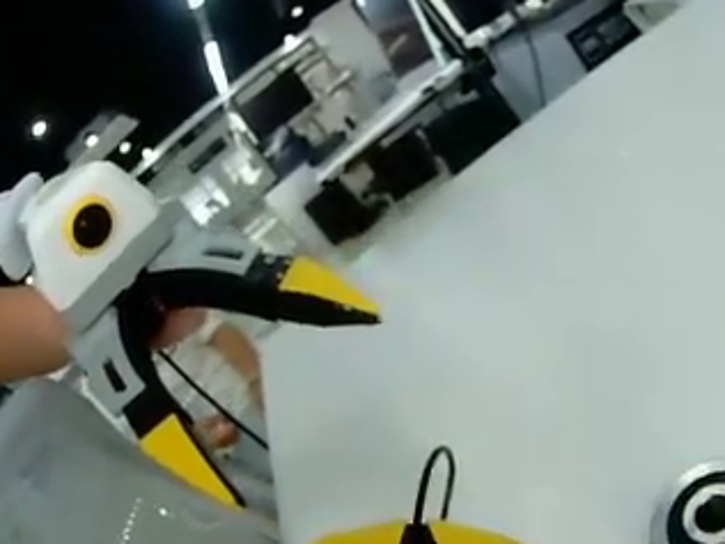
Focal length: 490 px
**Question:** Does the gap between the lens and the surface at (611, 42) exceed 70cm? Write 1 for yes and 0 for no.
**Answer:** 1

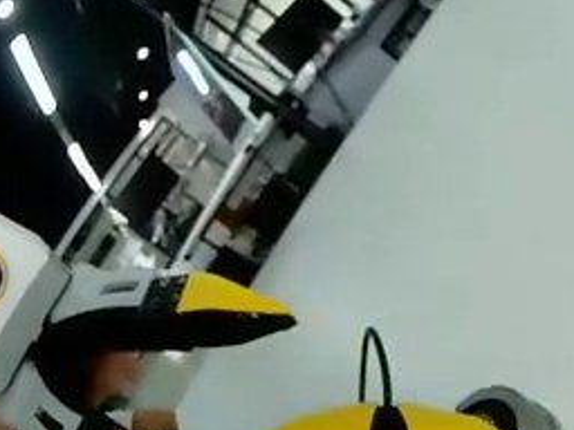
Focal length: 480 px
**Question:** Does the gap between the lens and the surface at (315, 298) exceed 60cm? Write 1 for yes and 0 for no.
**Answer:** 0

